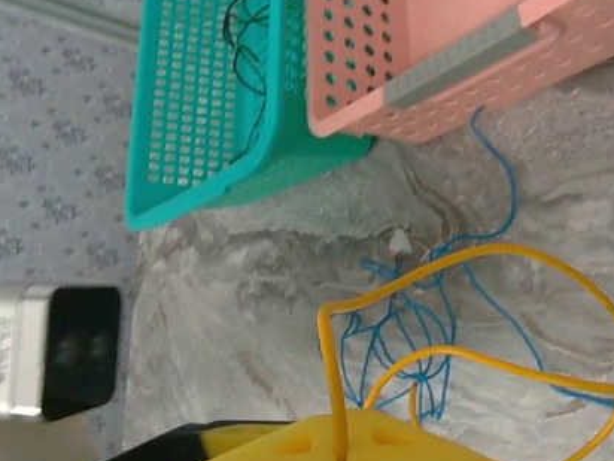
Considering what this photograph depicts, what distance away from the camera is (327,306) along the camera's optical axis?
19.8 centimetres

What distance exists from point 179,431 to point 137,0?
79.6 centimetres

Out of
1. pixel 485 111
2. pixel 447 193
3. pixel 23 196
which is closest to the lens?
pixel 485 111

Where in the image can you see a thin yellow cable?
(538, 254)

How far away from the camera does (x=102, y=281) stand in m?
0.851

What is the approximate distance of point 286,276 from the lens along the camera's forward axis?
49.1 centimetres

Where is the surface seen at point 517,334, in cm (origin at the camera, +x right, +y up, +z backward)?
(11.0, -5.4, -29.8)

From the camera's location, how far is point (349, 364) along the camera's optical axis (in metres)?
0.409

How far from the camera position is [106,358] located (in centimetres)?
21.0

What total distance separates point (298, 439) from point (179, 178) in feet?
1.605

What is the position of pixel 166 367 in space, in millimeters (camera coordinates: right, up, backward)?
(-161, -157, -679)

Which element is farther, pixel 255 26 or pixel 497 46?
pixel 255 26

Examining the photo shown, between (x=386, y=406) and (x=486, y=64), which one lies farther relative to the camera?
(x=386, y=406)

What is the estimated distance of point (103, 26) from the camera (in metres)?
0.895

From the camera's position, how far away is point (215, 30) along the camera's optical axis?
1.943ft

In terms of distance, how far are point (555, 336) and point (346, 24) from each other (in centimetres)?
22.9

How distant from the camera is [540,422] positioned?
281 millimetres

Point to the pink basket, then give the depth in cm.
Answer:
(511, 26), 22.3 cm

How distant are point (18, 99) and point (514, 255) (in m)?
0.756
